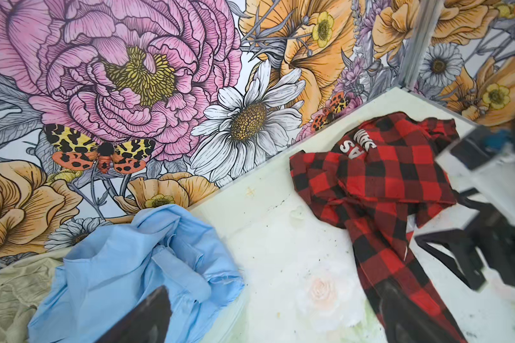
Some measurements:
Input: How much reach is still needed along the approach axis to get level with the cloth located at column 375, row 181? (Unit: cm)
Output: ~32.6 cm
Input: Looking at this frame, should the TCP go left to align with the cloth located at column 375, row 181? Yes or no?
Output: no
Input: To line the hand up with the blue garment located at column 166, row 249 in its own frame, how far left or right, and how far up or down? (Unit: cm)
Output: 20.8 cm to the left, then 20.9 cm down
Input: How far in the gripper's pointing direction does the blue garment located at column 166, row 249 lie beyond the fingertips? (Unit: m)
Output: ~0.249 m
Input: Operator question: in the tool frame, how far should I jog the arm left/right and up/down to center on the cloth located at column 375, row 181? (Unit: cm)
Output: 20.2 cm to the right, then 11.6 cm down
